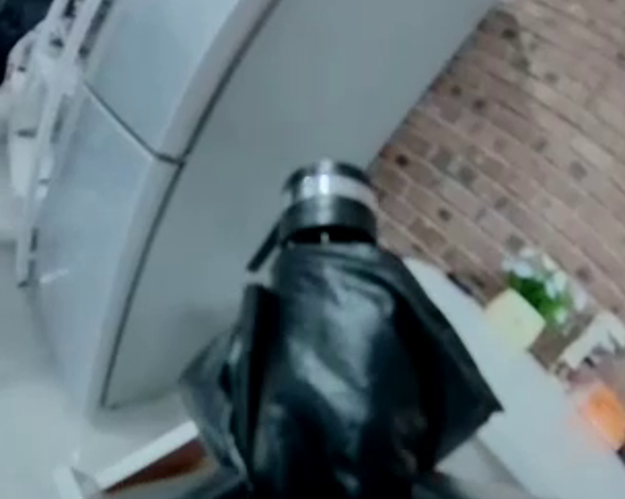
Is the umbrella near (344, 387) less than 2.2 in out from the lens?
no
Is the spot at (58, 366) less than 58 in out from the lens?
yes
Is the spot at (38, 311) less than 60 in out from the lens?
yes
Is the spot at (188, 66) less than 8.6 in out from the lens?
no
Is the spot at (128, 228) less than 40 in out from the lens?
yes
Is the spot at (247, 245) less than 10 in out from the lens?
no
